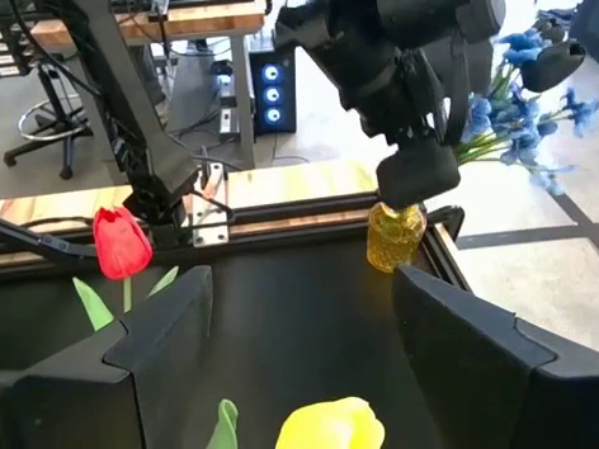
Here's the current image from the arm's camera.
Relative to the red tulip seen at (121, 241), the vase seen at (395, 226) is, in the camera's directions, 9.6 inches to the right, 0.1 inches up and 10.2 inches forward.
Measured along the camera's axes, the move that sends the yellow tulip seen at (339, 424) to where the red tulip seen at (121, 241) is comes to 4.6 inches to the left, 2.4 inches up and 4.0 inches forward.
